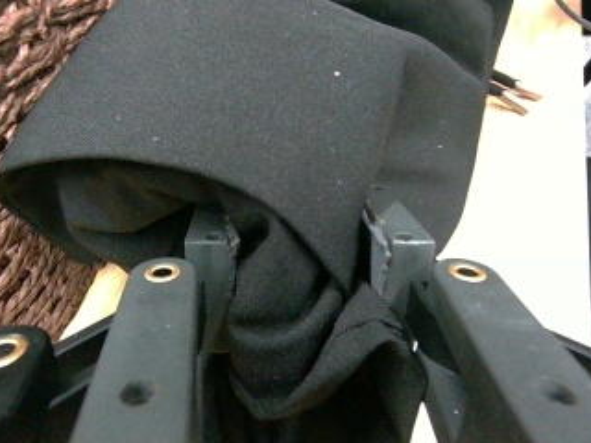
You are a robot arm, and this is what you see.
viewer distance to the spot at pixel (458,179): 6.0 inches
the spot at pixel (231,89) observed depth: 3.3 inches
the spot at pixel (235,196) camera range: 3.3 inches
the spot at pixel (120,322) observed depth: 2.3 inches
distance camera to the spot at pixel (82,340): 2.7 inches
